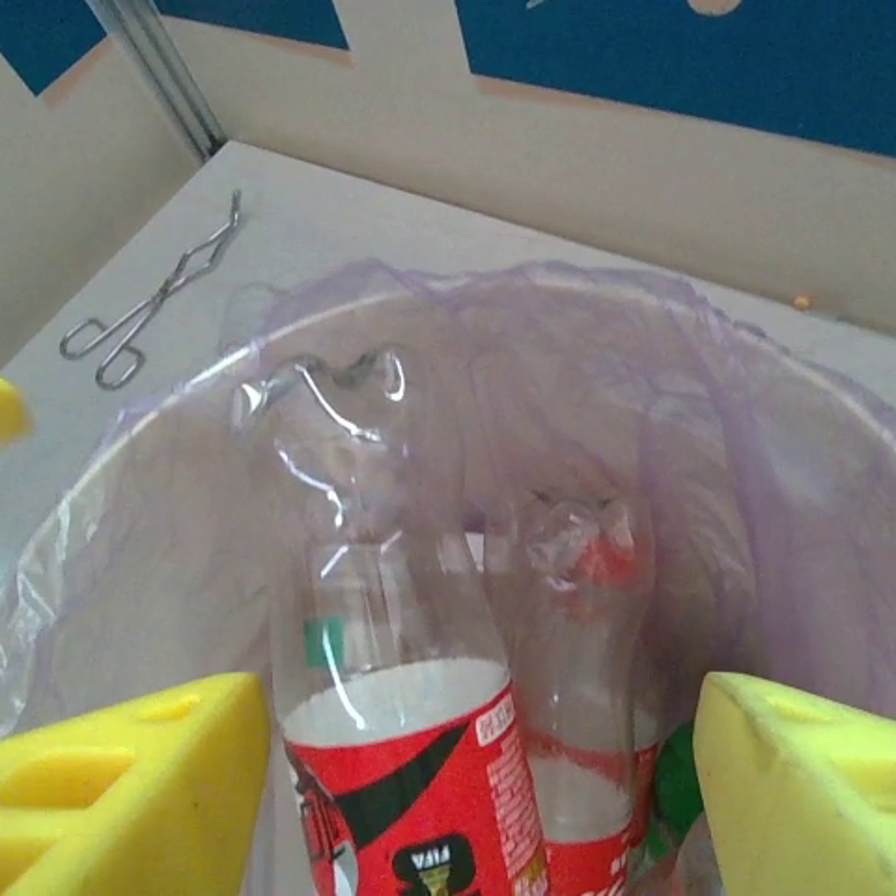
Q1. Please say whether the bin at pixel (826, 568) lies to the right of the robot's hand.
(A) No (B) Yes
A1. B

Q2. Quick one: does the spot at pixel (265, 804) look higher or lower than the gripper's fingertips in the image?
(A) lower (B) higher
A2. A

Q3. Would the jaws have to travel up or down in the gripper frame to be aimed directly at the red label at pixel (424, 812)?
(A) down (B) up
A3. A

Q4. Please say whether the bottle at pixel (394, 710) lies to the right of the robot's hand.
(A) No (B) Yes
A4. A

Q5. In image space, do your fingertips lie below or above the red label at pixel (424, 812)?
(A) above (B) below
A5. A

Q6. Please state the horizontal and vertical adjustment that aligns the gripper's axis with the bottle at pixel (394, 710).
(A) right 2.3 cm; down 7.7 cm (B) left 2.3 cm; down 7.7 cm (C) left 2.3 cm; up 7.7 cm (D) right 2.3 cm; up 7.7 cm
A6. B

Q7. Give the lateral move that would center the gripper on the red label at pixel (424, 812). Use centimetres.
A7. left 1.4 cm

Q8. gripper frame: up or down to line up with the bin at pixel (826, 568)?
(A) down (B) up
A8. A

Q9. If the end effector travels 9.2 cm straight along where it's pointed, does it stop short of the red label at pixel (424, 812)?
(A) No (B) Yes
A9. A

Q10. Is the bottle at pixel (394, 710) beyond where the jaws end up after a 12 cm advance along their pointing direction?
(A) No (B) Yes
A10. A

